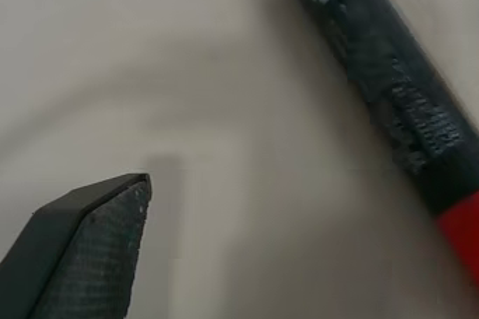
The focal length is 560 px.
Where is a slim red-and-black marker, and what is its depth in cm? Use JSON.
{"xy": [462, 185], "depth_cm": 10.9}
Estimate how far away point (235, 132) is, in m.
0.126
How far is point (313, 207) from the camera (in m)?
0.120
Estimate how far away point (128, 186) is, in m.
0.093
